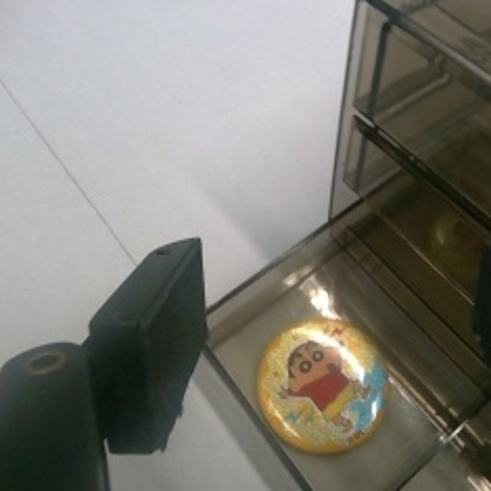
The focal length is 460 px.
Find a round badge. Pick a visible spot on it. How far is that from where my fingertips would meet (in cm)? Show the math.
Where the fingertips would meet: at (336, 270), depth ≈ 11.2 cm
Round badge: at (320, 372), depth ≈ 14.9 cm
Ahead = object depth - fingertip depth = 14.9 - 11.2 = 3.7 cm
Right of the fingertips ≈ -0.2 cm
Down from the fingertips ≈ 3.6 cm
Straight-line distance = √(ahead² + right² + down²) = √(3.7² + (-0.2)² + 3.6²) = 5.2 cm
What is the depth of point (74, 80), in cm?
23.4
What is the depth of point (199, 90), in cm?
23.1
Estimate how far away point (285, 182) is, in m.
0.203
